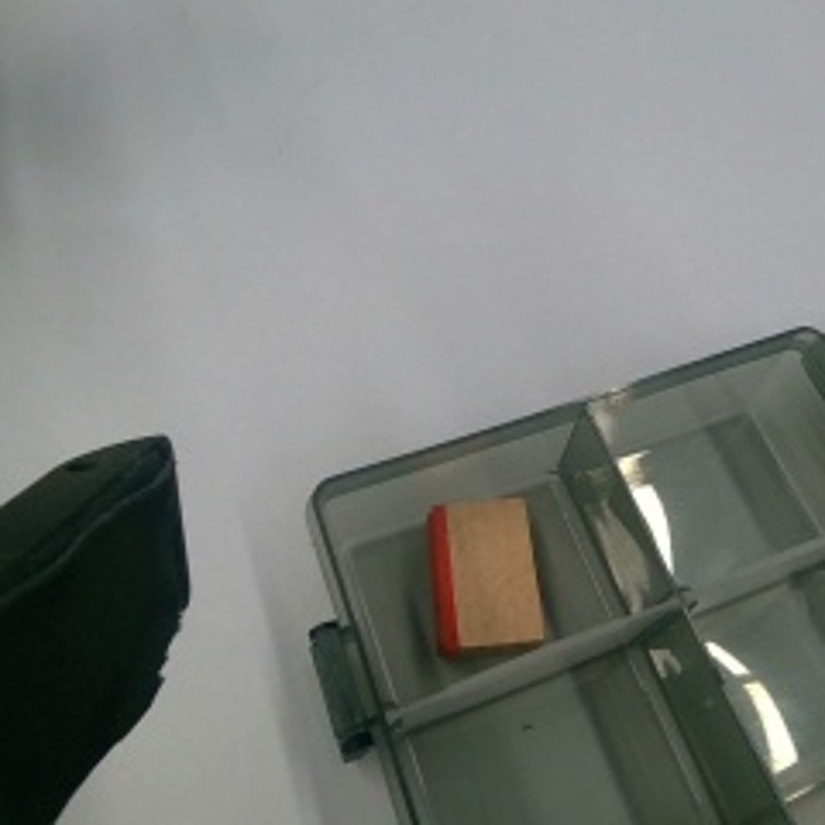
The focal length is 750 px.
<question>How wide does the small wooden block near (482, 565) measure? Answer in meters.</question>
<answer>0.024m</answer>
